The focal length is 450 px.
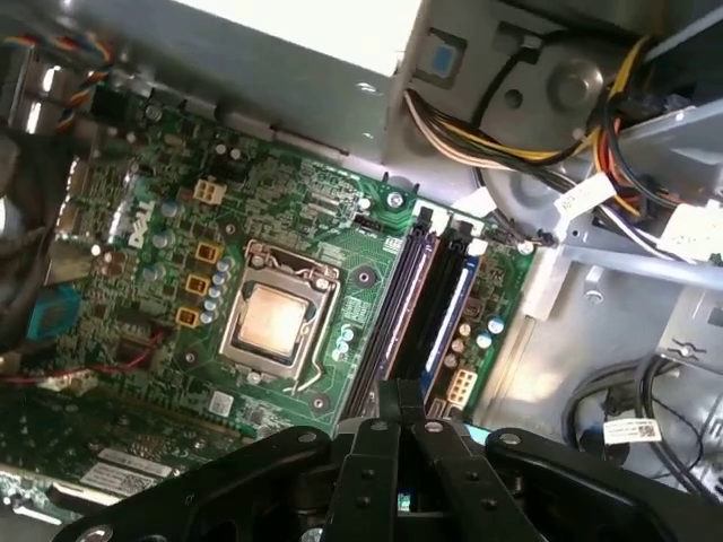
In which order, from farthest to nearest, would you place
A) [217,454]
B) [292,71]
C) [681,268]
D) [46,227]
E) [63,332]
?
1. [63,332]
2. [217,454]
3. [46,227]
4. [681,268]
5. [292,71]

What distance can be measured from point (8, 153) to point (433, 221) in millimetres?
171

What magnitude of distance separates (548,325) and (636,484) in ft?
0.566

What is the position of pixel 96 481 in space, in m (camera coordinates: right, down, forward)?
(-0.110, 0.085, 0.182)

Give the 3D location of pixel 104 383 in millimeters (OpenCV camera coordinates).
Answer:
(-144, 60, 248)

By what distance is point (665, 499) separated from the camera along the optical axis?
8.4cm

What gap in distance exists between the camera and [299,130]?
0.712 feet

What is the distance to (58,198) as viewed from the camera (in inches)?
7.23

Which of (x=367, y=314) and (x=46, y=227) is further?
(x=367, y=314)

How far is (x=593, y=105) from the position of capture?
23.2 cm

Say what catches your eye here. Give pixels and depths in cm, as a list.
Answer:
- motherboard (148, 203): 23.4 cm

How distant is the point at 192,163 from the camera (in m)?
0.231

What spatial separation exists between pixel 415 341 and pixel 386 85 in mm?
151

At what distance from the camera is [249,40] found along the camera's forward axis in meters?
0.097

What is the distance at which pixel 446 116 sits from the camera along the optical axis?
0.215 metres

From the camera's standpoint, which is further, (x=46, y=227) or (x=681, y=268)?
(x=46, y=227)

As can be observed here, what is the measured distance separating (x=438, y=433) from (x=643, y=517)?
5.0 cm

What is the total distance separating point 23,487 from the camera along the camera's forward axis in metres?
0.257
